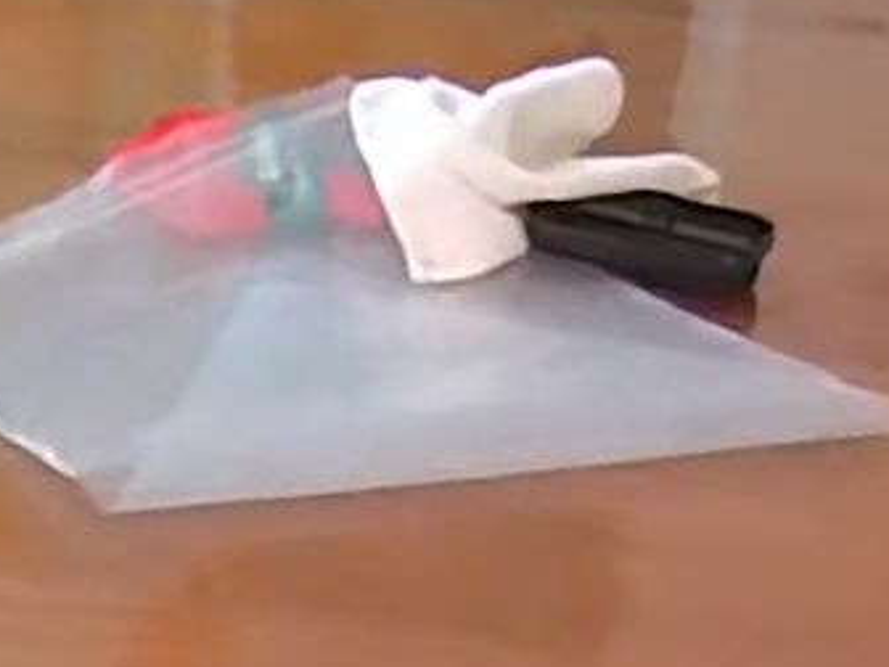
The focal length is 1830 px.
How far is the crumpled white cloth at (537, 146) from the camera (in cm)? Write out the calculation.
Opposite edges: (407, 273), (717, 170)
Actual span ≈ 15.5 cm
Span in the image = sqrt((717 - 407)^2 + (273 - 170)^2) = 327 px
Depth = focal length * actual span / span in the image = 1830 * 15.5 / 327 = 86.7 cm
